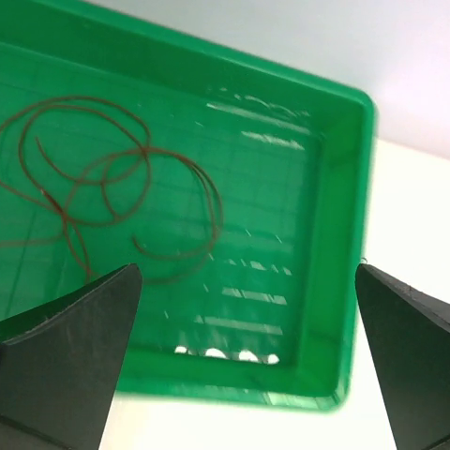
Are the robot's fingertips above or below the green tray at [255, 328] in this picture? The robot's fingertips appear above the green tray at [255, 328] in the picture.
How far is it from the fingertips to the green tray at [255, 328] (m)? That's about 0.165 metres.
